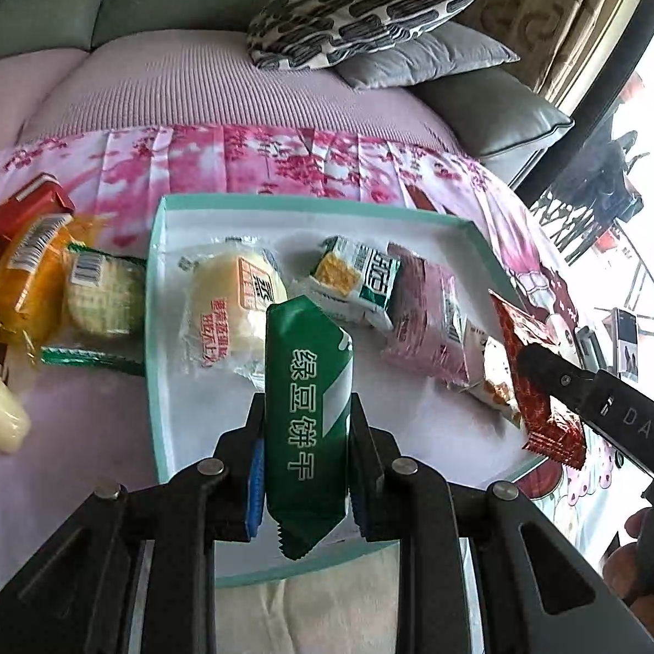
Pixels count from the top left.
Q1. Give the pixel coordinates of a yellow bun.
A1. (229, 313)

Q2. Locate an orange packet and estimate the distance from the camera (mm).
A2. (28, 275), 138 mm

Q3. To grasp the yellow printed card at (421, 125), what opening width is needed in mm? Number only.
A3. not in view

